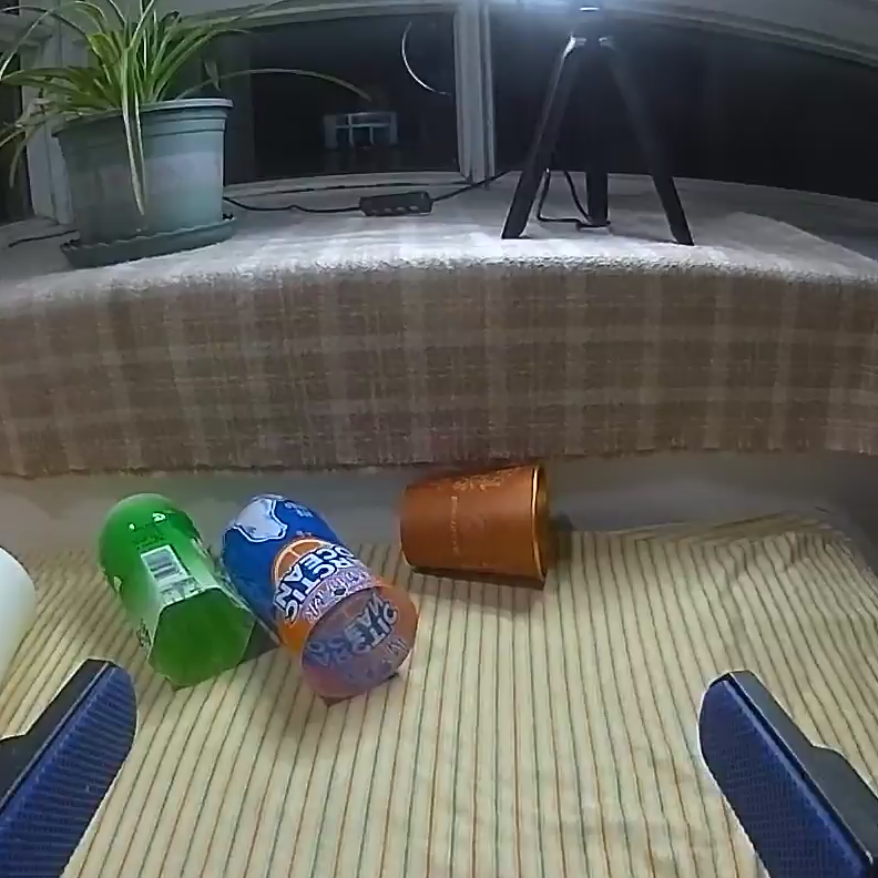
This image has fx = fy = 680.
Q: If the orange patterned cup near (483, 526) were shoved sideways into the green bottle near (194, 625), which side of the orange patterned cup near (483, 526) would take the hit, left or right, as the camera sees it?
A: left
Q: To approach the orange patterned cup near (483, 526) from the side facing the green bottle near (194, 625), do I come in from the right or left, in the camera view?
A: left
